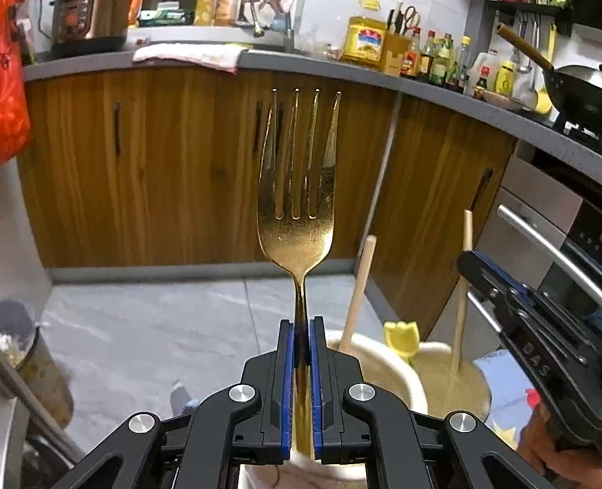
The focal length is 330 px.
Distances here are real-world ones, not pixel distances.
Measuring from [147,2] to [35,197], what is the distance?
97.5 centimetres

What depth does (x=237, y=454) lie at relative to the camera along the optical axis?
2.54 inches

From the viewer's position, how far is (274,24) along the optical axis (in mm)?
1062

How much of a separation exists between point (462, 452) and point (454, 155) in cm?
80.9

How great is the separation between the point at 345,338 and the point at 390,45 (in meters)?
1.376

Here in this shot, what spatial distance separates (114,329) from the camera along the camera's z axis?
895 millimetres

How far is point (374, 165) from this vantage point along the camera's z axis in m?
1.056

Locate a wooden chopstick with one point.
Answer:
(359, 292)

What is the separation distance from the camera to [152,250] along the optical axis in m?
1.013

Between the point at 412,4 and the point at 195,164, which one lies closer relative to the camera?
the point at 195,164

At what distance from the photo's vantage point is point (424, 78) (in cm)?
108.6

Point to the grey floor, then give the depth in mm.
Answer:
[156,318], 970 mm

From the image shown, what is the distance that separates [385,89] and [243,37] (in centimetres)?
69.3

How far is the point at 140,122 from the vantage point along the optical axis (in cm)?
77.3

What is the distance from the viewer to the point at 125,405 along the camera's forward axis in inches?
27.24

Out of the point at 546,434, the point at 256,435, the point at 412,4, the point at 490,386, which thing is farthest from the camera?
the point at 412,4

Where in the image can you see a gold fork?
(297,218)

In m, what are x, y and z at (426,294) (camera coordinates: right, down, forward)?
(0.354, 0.141, 0.868)

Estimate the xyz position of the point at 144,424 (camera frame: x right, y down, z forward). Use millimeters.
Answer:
(-37, 43, 62)
